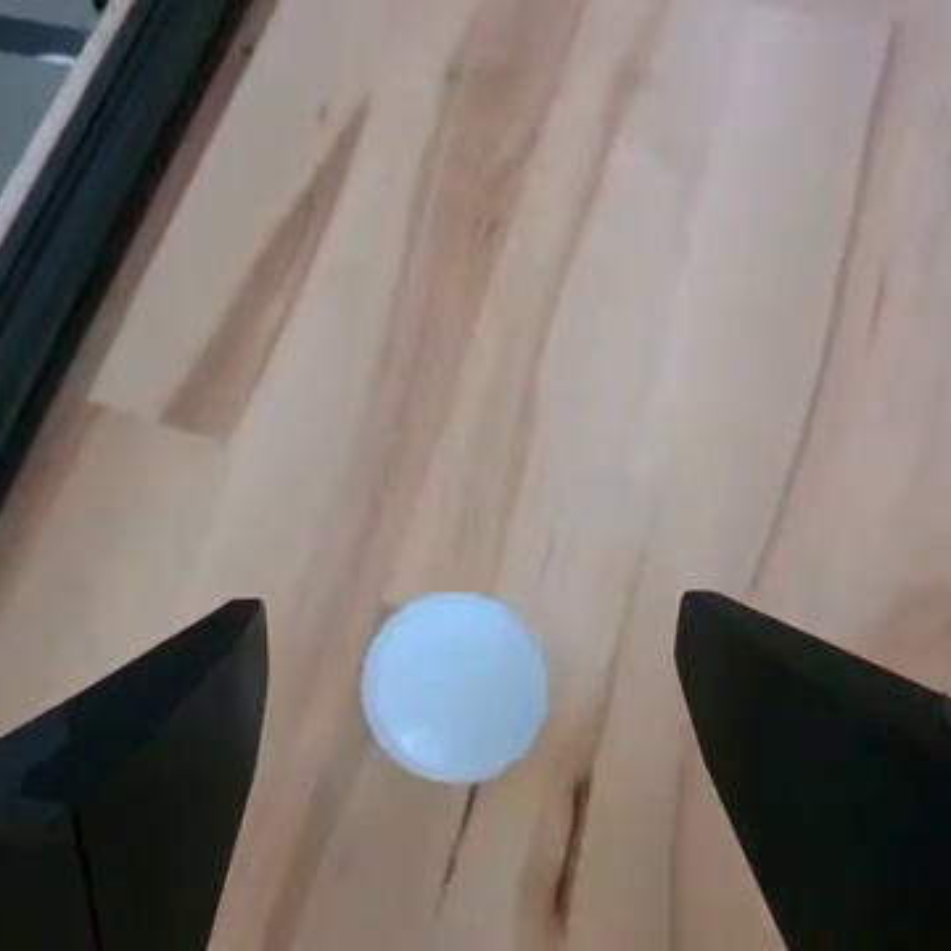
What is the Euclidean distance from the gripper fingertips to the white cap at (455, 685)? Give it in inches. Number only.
0.4
